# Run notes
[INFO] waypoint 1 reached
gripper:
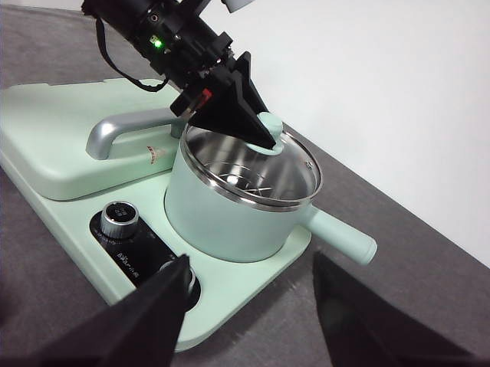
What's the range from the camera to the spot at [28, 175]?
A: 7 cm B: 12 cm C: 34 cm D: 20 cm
C: 34 cm
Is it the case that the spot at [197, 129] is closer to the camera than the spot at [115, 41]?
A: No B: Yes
B: Yes
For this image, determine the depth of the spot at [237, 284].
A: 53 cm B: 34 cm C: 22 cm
B: 34 cm
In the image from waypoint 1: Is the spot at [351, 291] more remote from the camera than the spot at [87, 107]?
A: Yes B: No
B: No
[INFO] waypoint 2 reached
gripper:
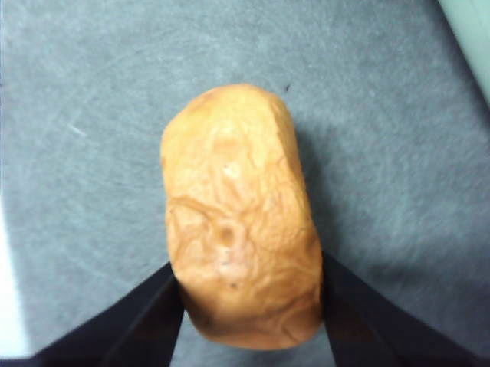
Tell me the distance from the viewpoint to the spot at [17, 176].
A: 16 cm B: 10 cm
A: 16 cm
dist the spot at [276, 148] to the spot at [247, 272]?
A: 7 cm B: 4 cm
B: 4 cm
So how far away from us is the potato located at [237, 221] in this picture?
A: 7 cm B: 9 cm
B: 9 cm
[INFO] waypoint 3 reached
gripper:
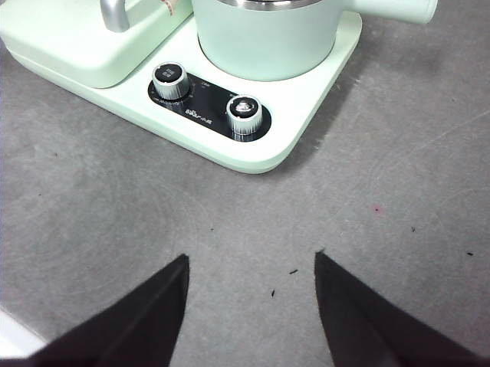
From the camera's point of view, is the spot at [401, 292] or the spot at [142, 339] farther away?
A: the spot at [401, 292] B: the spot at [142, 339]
A: the spot at [401, 292]
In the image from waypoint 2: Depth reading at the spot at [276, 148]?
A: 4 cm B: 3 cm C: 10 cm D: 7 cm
C: 10 cm
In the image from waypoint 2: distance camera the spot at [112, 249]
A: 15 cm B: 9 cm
A: 15 cm
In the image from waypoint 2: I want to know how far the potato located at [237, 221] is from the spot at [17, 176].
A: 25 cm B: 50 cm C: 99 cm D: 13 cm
D: 13 cm
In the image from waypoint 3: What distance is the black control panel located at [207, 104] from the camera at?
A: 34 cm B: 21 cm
A: 34 cm
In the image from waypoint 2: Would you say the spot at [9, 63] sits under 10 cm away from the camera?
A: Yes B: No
B: No
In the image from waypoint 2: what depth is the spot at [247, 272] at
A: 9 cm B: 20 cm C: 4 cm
A: 9 cm
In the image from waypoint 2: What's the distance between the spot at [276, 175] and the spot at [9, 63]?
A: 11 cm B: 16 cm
B: 16 cm
